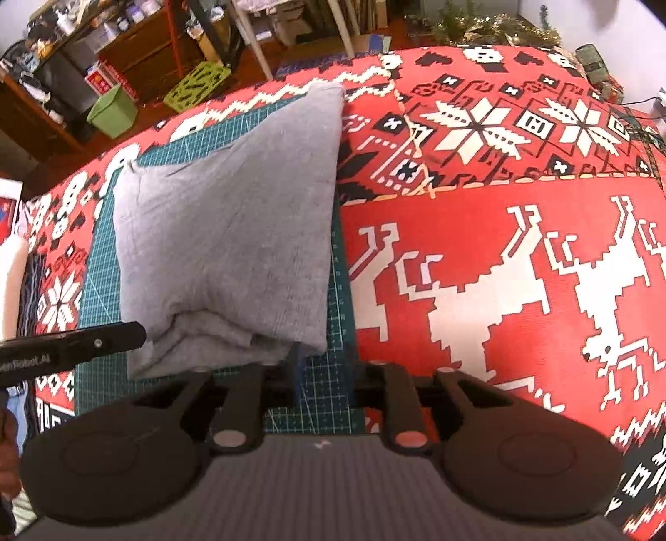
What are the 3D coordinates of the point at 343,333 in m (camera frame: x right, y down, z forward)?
(0.015, 0.038, 0.193)

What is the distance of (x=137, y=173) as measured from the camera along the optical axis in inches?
11.38

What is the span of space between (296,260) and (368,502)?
0.520 ft

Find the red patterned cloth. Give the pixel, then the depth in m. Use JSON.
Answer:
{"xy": [479, 257], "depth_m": 0.188}

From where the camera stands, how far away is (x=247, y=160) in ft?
0.76

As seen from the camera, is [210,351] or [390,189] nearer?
[210,351]

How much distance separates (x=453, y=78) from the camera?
25.2 centimetres

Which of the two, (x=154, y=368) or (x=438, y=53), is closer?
(x=154, y=368)

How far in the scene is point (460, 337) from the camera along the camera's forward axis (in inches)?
6.86

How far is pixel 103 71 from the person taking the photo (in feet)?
3.87

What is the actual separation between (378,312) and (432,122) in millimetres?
174

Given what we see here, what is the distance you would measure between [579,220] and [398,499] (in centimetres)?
24.1

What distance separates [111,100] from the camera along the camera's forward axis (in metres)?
1.16

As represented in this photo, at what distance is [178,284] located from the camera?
8.06 inches

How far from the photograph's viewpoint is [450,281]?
0.19m

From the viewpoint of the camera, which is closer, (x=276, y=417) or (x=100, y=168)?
(x=276, y=417)

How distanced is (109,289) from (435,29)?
4.592ft

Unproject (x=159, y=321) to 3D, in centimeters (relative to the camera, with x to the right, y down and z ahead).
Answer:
(-11.8, 3.5, 20.4)
